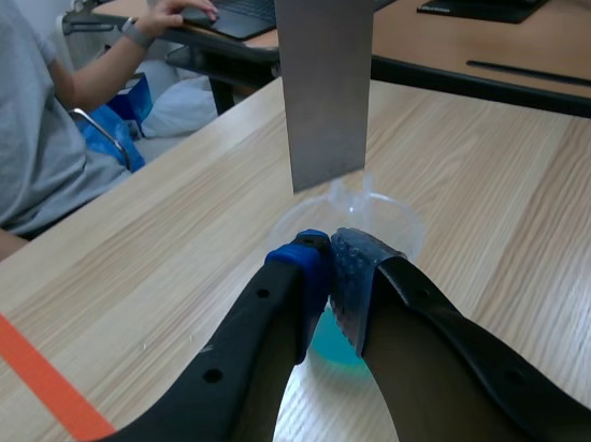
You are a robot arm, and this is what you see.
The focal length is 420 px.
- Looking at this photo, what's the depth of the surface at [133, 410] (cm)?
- Roughly 28.0 centimeters.
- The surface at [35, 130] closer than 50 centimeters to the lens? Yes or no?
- No.
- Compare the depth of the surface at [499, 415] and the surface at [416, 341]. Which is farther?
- The surface at [416, 341].
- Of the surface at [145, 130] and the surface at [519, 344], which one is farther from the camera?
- The surface at [145, 130].
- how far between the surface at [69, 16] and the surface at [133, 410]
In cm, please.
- Roughly 190.4 centimeters.
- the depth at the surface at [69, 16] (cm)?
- Roughly 171.4 centimeters.
